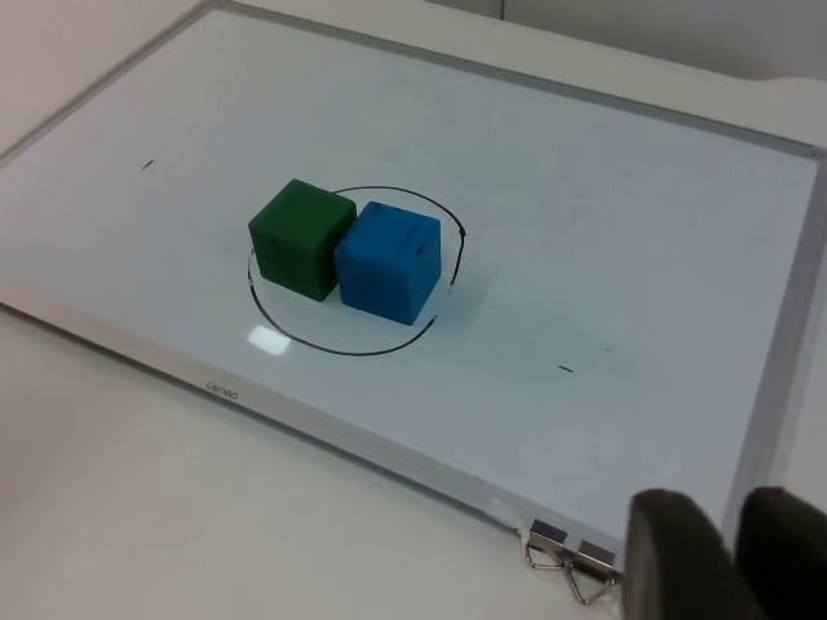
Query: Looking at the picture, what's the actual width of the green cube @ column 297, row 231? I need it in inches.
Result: My estimate is 2.2 in.
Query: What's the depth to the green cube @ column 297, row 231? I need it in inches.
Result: Estimated at 18.8 in.
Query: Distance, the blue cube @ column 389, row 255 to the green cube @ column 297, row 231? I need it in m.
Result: Straight line: 0.060 m.
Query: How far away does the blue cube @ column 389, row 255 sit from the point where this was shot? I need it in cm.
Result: Roughly 46.1 cm from the viewpoint.
